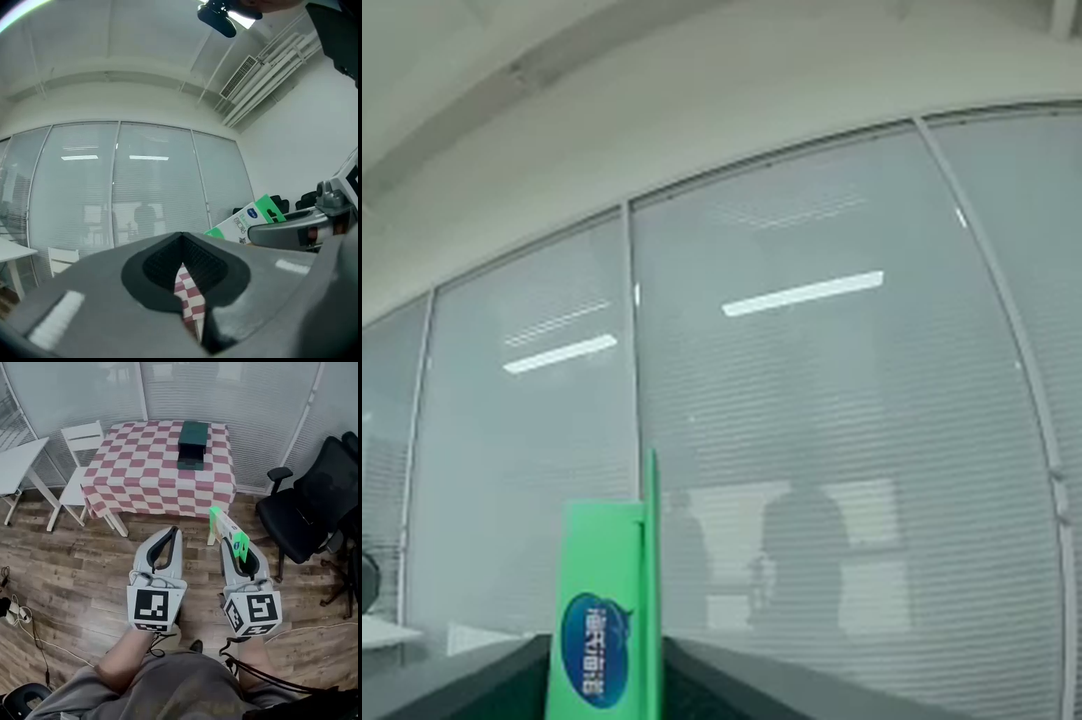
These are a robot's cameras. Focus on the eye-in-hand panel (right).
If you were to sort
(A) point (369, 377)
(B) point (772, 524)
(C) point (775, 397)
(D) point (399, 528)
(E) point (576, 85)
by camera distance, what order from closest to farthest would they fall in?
(B) point (772, 524) < (C) point (775, 397) < (D) point (399, 528) < (A) point (369, 377) < (E) point (576, 85)

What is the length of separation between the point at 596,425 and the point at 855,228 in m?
0.960

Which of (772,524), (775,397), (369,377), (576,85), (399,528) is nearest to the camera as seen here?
(772,524)

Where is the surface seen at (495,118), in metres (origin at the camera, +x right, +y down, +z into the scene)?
(-1.229, -1.492, 2.118)

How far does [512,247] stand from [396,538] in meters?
1.334

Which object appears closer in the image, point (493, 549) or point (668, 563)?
point (668, 563)

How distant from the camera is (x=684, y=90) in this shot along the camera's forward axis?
1.673m

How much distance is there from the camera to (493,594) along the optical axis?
1.069 m

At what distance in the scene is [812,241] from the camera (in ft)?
4.113

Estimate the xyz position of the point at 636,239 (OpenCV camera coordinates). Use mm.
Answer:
(-283, -428, 1449)

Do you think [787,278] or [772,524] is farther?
[787,278]

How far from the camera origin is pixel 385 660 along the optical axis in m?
1.017

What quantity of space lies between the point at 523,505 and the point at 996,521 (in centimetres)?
130.6

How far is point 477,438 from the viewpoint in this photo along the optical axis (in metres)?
1.318

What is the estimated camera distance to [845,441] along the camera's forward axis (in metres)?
1.019

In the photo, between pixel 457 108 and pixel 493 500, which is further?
pixel 457 108

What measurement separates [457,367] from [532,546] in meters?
0.846

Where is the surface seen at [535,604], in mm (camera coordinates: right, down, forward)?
(-543, 739, 1028)

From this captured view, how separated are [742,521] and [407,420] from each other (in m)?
1.494

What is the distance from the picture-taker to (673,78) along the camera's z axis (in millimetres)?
1729

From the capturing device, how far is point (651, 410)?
1.185 m

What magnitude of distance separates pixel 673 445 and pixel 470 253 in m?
1.385

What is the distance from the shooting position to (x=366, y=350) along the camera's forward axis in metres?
1.757
